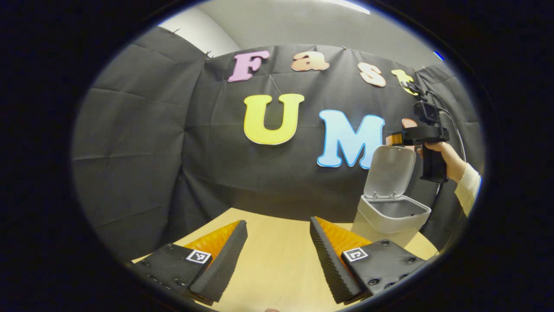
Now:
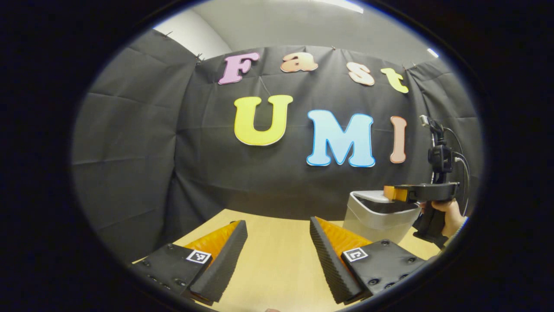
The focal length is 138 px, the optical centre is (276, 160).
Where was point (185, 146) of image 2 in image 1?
[193, 144]
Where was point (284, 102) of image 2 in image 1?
[295, 101]
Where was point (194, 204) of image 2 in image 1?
[201, 203]
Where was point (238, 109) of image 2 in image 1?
[248, 107]
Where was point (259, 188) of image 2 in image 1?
[267, 188]
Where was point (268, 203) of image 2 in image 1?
[276, 204]
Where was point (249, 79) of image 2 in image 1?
[259, 77]
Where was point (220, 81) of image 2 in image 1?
[230, 79]
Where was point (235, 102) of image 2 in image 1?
[245, 100]
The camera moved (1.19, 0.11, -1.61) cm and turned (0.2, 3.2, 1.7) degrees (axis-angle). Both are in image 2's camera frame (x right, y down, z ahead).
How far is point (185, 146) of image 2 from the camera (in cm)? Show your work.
Match in image 1: (193, 144)
Lens distortion: too large to triangulate
Depth by eye ≈ 82.1 cm
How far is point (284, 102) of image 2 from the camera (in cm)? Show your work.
Match in image 1: (295, 101)
Lens distortion: too large to triangulate
Depth by eye ≈ 74.3 cm
